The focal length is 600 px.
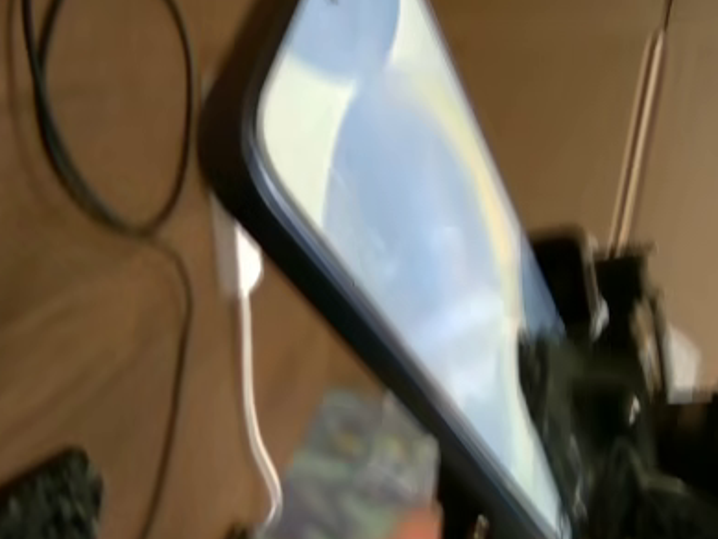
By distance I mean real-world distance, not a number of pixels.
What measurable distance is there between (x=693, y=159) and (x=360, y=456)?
0.750m

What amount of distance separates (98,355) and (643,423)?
0.332 metres

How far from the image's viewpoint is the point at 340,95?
0.091m

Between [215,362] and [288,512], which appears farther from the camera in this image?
[288,512]

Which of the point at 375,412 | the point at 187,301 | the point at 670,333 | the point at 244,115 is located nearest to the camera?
the point at 244,115

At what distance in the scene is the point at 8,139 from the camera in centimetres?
30.3

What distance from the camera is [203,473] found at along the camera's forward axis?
1.878 ft

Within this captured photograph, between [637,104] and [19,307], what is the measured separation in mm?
777

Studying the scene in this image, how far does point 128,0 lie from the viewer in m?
0.387

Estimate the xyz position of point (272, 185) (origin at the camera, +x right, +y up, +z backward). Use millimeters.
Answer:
(-10, 10, -71)

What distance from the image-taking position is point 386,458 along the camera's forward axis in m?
1.125

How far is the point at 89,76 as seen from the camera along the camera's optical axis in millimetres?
358

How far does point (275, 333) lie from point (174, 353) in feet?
0.834

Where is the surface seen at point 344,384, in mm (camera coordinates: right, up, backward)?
(-27, -208, -1088)

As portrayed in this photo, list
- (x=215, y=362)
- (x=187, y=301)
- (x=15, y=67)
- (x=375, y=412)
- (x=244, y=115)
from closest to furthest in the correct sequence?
(x=244, y=115), (x=15, y=67), (x=187, y=301), (x=215, y=362), (x=375, y=412)

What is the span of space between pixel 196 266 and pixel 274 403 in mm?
298

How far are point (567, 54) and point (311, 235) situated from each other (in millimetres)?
830

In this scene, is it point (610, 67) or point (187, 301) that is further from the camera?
point (610, 67)

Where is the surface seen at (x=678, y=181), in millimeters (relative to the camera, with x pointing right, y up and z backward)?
(440, 121, -827)

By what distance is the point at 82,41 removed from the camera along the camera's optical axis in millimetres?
349

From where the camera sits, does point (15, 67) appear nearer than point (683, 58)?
Yes

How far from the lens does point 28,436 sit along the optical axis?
33.7 centimetres

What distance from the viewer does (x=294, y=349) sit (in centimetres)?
81.9
